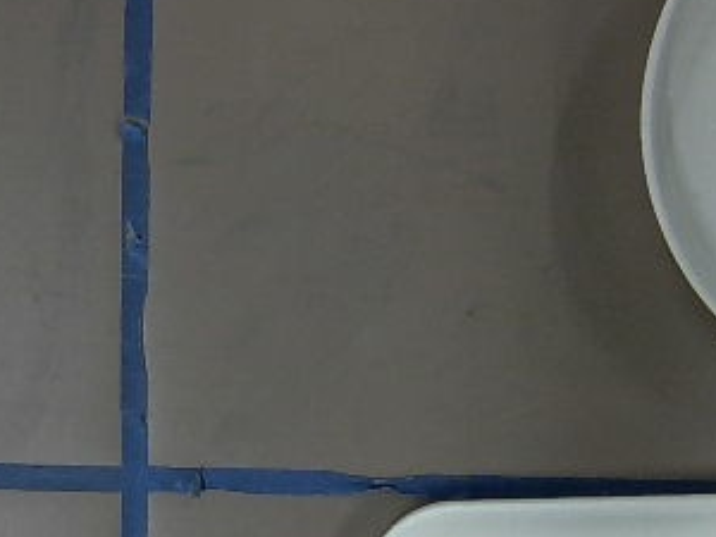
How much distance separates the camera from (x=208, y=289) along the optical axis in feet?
1.34

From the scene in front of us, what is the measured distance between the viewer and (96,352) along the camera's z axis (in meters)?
0.41

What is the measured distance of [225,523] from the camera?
418 mm

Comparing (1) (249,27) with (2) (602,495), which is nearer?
(1) (249,27)

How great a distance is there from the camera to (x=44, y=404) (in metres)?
0.41

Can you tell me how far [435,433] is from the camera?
420 mm

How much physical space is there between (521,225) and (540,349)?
0.155ft

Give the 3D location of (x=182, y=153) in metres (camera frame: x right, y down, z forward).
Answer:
(-0.065, -0.042, 0.403)

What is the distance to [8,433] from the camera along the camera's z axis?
1.342 ft

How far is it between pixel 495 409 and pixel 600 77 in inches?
5.08

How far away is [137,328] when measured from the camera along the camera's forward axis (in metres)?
0.41

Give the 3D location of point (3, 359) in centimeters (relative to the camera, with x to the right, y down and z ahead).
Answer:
(-13.3, 3.4, 40.6)

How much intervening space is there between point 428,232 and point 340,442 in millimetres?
86

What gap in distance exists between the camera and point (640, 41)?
411 mm

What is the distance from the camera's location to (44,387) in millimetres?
408

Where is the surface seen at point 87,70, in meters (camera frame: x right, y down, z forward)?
(-0.099, -0.073, 0.398)

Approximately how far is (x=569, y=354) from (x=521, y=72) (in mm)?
106

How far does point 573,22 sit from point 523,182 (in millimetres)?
61

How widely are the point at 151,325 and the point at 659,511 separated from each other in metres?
0.20
